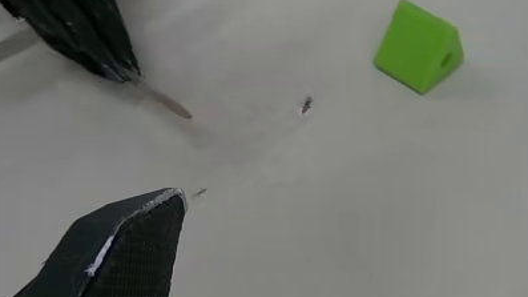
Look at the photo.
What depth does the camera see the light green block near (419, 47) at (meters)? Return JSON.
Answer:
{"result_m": 0.224}
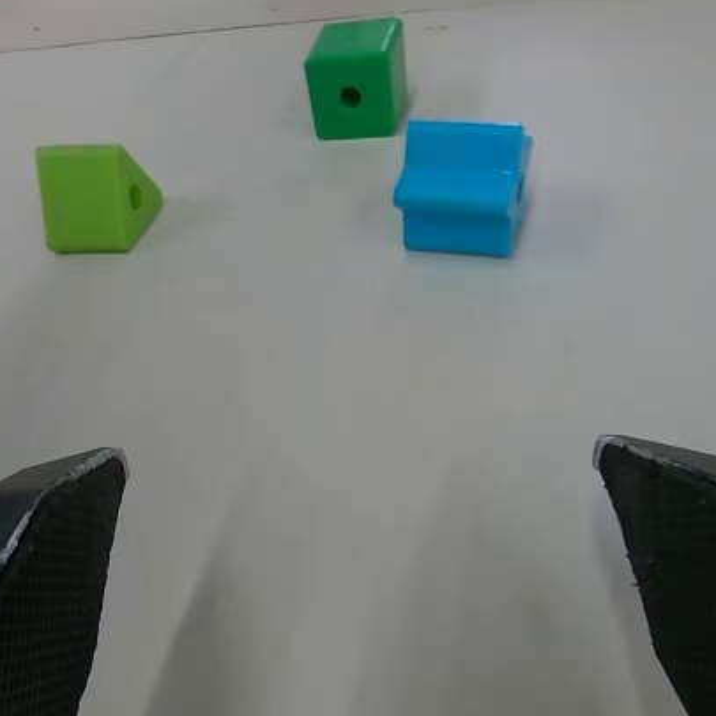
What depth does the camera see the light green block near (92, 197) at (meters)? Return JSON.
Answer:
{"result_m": 0.217}
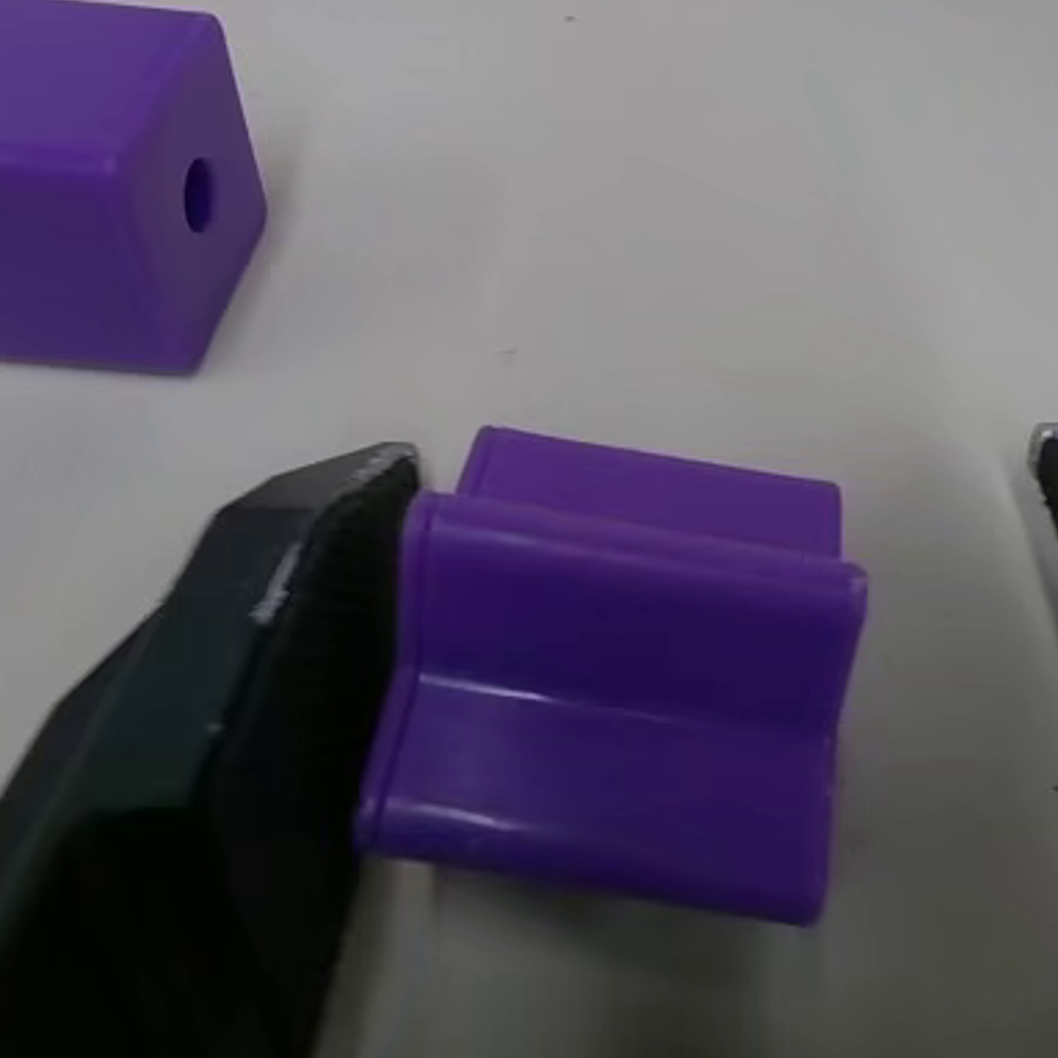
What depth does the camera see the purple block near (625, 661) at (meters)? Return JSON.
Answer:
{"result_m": 0.074}
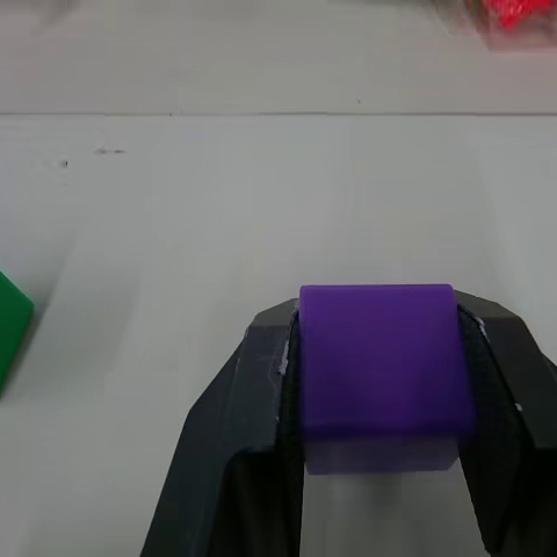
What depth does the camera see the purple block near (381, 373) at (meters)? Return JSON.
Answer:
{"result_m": 0.073}
